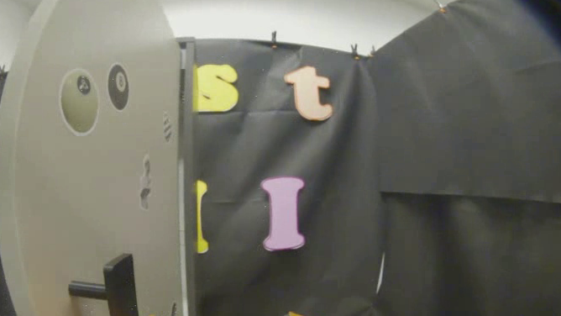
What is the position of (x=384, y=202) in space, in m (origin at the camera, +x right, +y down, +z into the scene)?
(0.430, 0.179, 1.064)

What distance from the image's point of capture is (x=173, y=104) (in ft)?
1.335

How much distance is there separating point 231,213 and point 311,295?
50.1cm

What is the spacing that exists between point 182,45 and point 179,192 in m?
0.318

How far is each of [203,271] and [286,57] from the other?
104.8cm

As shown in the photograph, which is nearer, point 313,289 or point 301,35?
point 313,289

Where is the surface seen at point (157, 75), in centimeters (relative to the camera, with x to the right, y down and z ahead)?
(-15.2, -13.5, 32.9)

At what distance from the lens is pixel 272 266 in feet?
3.098

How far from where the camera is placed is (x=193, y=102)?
1.486ft

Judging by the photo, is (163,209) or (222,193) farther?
(222,193)

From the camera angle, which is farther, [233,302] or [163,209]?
[233,302]

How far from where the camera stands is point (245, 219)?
950mm

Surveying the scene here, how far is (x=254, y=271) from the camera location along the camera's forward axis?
92.5cm

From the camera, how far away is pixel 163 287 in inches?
11.75

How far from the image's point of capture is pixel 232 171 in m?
0.973

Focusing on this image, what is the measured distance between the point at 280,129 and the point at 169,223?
0.745m

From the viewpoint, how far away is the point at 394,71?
1.016 metres
